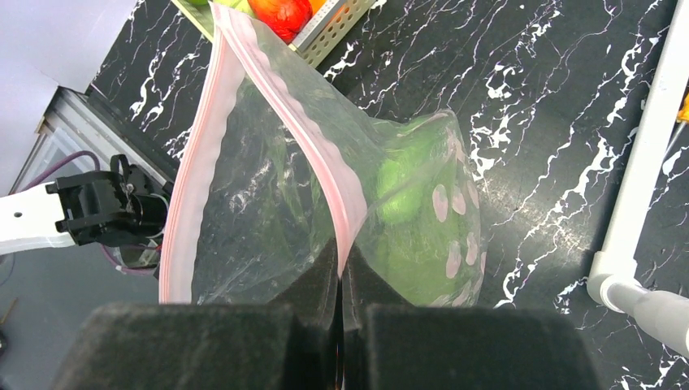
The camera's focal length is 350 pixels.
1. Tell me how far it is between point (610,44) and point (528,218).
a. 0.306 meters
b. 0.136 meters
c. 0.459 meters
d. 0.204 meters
d.
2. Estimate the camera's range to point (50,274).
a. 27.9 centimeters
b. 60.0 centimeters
b.
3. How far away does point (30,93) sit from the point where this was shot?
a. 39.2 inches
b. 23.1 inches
b.
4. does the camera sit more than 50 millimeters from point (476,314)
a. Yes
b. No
b.
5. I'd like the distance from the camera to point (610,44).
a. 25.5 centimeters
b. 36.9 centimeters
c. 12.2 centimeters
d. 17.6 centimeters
b.
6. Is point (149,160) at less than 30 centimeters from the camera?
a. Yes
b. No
b.
